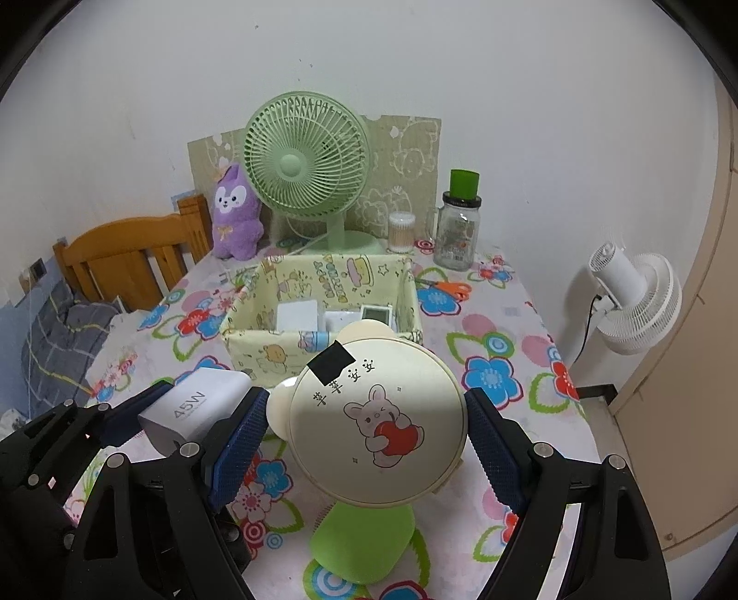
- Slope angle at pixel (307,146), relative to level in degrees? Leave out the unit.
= 86
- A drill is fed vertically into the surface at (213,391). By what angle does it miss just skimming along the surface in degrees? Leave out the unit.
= 71
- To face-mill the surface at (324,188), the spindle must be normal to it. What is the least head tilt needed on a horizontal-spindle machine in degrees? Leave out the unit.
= 16
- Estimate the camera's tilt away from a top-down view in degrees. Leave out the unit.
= 54
